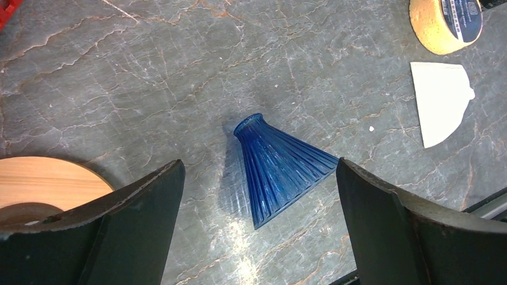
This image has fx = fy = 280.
Prompt: Along the approach direction, how far must the gripper still advance to reach the wooden disc at column 40, row 183? I need it in millimetres.
Response: 8

Prompt: Is the white coffee filter at column 439, row 100 inside 610 mm of the manipulator's finger tips?
Response: yes

Prompt: From the wrist camera, does the wooden disc at column 40, row 183 show up left or right of the gripper?
Response: left

